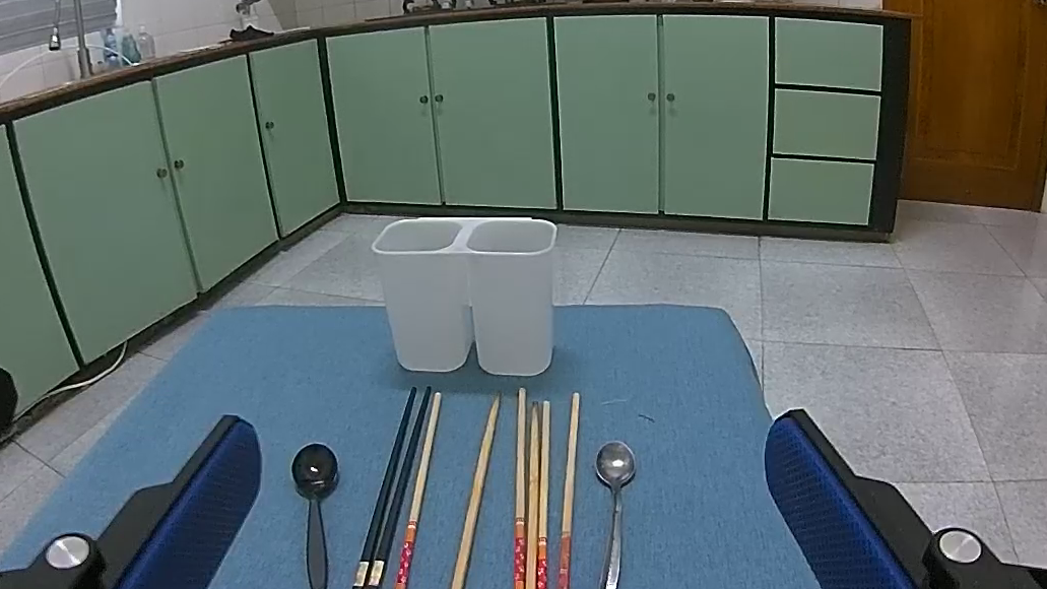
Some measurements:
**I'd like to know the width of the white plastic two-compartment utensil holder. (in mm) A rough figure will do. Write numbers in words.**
one hundred forty millimetres

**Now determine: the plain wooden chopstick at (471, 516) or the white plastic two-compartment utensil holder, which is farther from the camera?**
the white plastic two-compartment utensil holder

